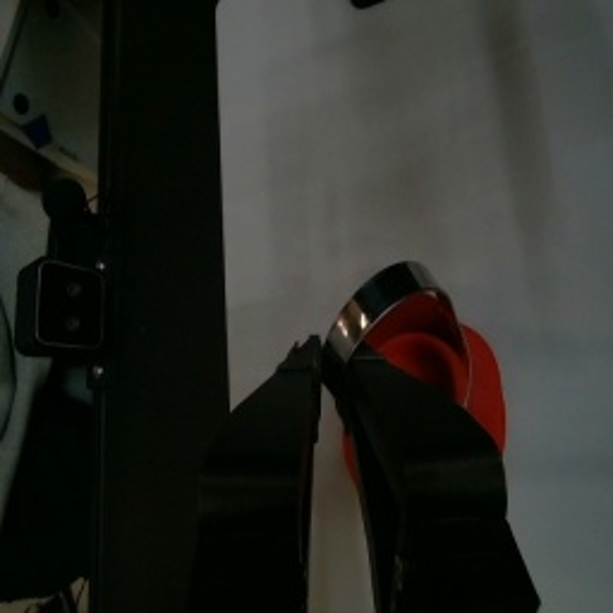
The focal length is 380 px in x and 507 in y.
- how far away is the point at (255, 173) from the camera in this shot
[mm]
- 243 mm
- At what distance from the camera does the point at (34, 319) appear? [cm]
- 23.8 cm
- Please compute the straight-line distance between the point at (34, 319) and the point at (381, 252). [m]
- 0.220 m
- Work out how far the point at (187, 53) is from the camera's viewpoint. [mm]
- 276 mm
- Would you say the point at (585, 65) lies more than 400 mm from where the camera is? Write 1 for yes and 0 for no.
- 0
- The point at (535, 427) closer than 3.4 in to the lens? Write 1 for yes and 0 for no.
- 0
